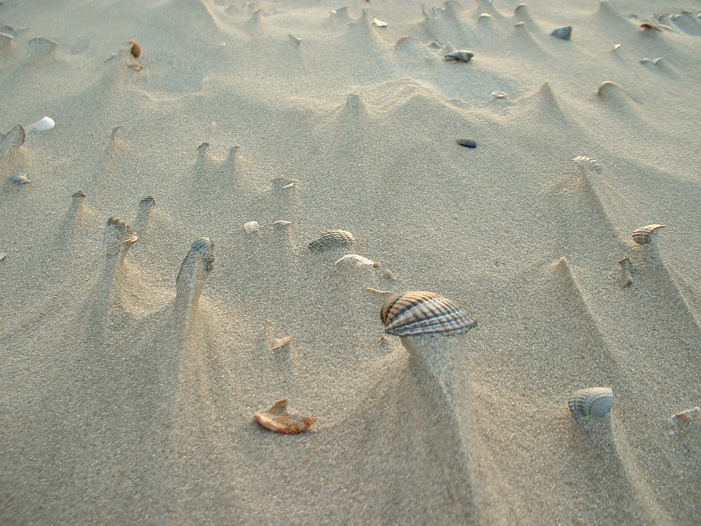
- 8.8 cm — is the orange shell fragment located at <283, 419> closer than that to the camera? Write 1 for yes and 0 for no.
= 0
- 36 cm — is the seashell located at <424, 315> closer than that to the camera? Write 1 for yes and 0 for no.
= 1
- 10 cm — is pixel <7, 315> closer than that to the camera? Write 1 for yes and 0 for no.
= 0
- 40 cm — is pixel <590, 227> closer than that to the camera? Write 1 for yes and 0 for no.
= 1
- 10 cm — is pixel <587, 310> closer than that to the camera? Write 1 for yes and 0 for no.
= 0
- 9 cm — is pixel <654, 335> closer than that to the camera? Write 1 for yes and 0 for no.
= 0
